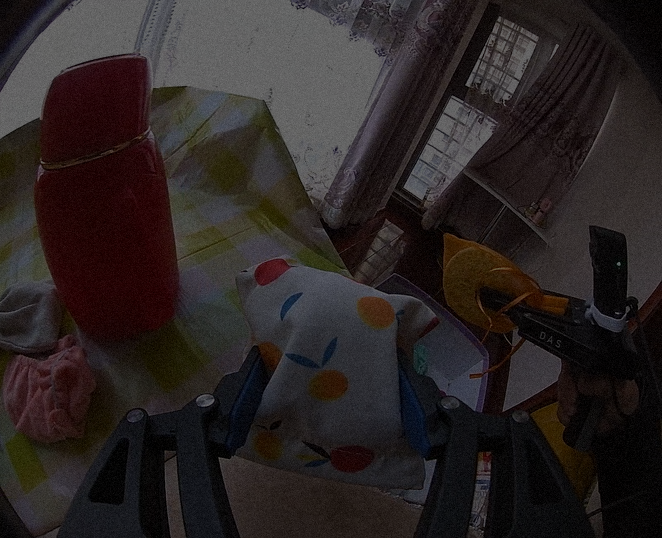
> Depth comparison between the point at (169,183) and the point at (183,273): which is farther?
point at (169,183)
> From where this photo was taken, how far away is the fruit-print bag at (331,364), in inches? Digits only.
3.7
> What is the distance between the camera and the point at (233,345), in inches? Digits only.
9.0
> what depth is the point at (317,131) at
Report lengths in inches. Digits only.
38.2
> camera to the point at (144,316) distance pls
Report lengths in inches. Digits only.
7.1
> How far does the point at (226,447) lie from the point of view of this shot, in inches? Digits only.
2.4
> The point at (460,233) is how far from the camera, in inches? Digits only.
75.5
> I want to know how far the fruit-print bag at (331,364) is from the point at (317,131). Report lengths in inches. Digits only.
44.3
